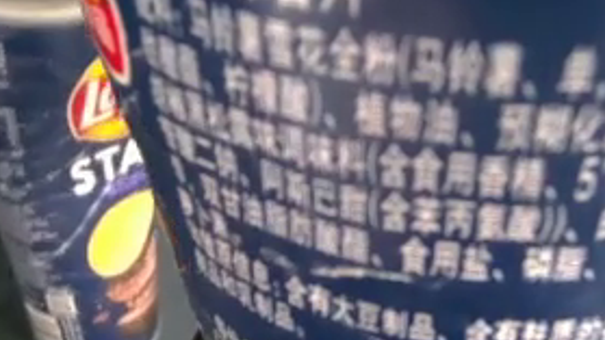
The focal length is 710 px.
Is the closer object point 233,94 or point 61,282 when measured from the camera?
point 233,94

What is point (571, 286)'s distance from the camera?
0.139ft

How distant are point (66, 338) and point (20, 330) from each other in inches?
1.76

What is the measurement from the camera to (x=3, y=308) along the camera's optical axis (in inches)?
14.76

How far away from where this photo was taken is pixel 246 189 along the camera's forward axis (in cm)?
4.5

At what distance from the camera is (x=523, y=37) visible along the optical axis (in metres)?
0.03

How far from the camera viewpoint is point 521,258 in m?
0.04

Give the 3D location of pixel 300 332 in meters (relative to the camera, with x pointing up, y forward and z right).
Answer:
(-0.011, 0.050, 0.000)

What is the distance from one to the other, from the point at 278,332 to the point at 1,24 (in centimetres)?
22.9

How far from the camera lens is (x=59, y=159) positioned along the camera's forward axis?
0.28 meters

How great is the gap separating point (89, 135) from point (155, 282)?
0.344ft

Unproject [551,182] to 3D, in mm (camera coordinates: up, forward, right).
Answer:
(-1, 38, 13)

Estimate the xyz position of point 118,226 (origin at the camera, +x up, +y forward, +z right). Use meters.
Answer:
(-0.025, 0.311, -0.079)

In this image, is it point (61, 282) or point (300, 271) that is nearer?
point (300, 271)

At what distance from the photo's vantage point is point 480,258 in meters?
0.04

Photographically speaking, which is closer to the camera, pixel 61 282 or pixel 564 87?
pixel 564 87

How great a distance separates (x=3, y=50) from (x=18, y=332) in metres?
0.17

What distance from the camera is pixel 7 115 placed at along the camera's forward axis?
0.27 meters

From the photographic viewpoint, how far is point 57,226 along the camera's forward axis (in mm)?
295
